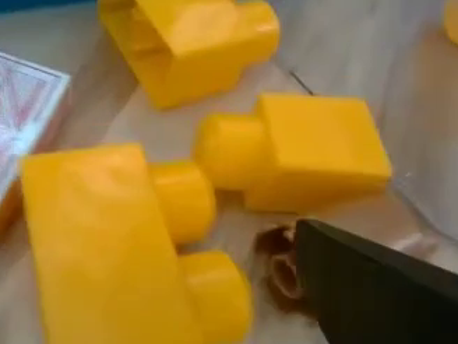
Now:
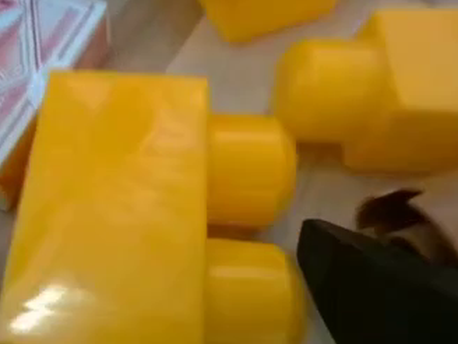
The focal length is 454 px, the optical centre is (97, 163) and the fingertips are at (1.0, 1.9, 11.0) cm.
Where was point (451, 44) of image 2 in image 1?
[310, 122]
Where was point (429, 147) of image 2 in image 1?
[300, 194]
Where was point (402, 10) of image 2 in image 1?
[278, 96]
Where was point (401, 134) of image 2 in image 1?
[281, 186]
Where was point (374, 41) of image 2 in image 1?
[261, 116]
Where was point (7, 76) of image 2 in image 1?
out of view
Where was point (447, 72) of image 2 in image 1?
[308, 142]
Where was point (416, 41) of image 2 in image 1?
[289, 119]
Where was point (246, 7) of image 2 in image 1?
[172, 84]
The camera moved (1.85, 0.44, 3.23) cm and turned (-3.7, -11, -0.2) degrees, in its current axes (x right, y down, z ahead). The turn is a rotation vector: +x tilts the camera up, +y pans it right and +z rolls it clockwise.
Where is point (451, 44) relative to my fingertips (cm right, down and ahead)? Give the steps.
Match in image 1: (310, 122)
Lens distortion: small
Corrected for the turn = (310, 122) rotated by (3.7, 11, 0.2) degrees = (431, 86)
Parallax in y = 86 − 44 = 42 px
Pixels from centre = 86 − 163 = -77 px
Depth = (focal length × move down − pixels from centre × move ahead) ÷ parallax = (454 × 0.44 − (-77) × 3.23) ÷ 42 = (199.76 − (-248.71)) ÷ 42 = 448.47 ÷ 42 = 10.7 cm
Right of the camera ≈ 8.5 cm
Down from the camera ≈ -2.9 cm
Offset = (right, down, depth) − fingertips = (8.5, -2.9, 10.7) − (1.0, 1.9, 11.0) = (7.5, -4.8, -0.3) cm
Between the fingers? no
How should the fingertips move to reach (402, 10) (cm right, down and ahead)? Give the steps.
Match in image 1: (278, 96)
Lens distortion: small
Corrected for the turn = (278, 96) rotated by (3.7, 11, 0.2) degrees = (392, 58)
Parallax in y = 58 − 10 = 48 px
Pixels from centre = 58 − 163 = -105 px
Depth = (focal length × move down − pixels from centre × move ahead) ÷ parallax = (454 × 0.44 − (-105) × 3.23) ÷ 48 = (199.76 − (-339.15)) ÷ 48 = 538.91 ÷ 48 = 11.2 cm
Right of the camera = (x − centre x) × depth ÷ focal length = (402 − 97) × 11.2 ÷ 454 = 7.5 cm
Down from the camera = (y − centre y) × depth ÷ focal length = (10 − 163) × 11.2 ÷ 454 = -3.8 cm
Offset = (right, down, depth) − fingertips = (7.5, -3.8, 11.2) − (1.0, 1.9, 11.0) = (6.5, -5.7, 0.2) cm
Between the fingers? no
